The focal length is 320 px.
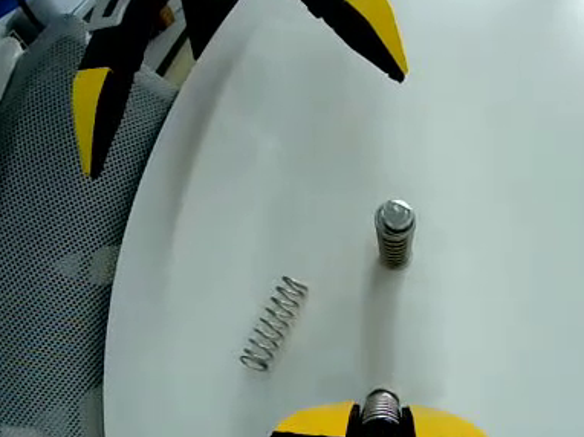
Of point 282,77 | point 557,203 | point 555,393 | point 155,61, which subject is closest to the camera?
point 555,393

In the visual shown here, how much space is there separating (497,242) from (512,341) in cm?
5.7

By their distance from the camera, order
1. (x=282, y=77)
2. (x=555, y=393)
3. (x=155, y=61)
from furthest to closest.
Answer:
(x=155, y=61) > (x=282, y=77) > (x=555, y=393)

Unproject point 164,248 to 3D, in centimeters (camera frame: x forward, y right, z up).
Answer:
(21.2, -8.9, -1.8)

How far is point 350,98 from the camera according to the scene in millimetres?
215

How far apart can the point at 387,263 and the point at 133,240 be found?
18.1 centimetres

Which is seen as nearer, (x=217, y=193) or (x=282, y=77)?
(x=217, y=193)

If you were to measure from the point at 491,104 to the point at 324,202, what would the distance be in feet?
0.45

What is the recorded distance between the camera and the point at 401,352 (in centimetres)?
14.8

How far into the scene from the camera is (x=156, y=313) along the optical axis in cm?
19.7

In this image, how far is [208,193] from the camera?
217 mm

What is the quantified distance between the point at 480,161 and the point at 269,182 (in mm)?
133

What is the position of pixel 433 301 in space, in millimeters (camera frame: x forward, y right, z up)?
(152, 72, -43)

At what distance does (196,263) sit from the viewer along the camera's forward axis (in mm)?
200

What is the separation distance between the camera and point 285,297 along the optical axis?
175 mm

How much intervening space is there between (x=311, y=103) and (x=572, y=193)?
0.618 feet

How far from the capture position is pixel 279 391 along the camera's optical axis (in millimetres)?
158

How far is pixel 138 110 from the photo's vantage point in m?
0.26

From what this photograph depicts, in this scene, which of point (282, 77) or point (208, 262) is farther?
point (282, 77)

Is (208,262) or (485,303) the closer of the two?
(485,303)

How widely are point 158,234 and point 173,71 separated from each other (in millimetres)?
1655

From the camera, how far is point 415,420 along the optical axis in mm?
82

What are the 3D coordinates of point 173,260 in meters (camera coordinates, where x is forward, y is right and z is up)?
(0.206, -0.080, -0.026)
